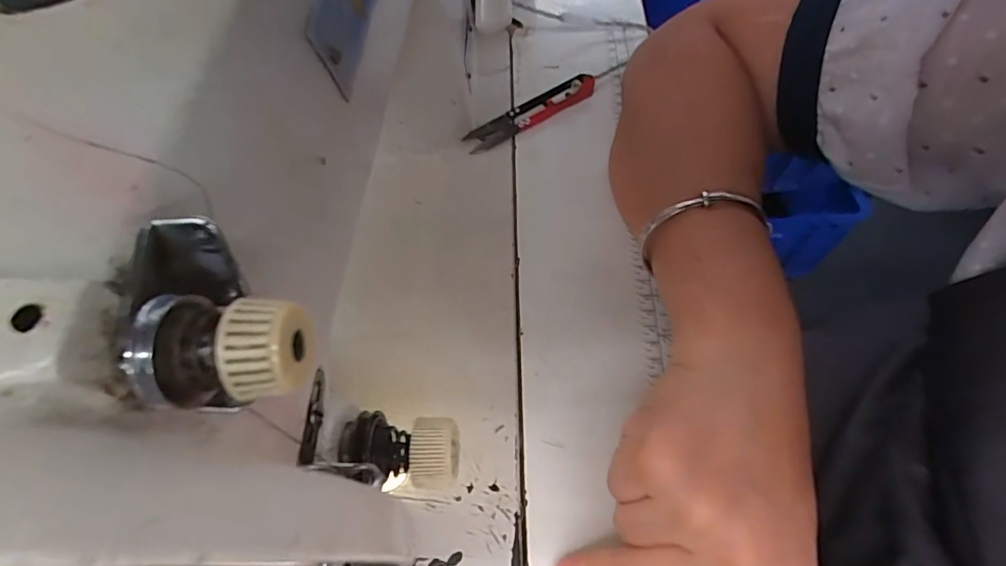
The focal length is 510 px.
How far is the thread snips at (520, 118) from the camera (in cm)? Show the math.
Opposite edges: (464, 141), (593, 76)
Physical span ≈ 10.9 cm
Apparent span = √((593 - 464)² + (141 - 76)²) = 144 px
Distance from the camera = focal length × physical span / apparent span = 510 × 10.9 / 144 = 38.6 cm
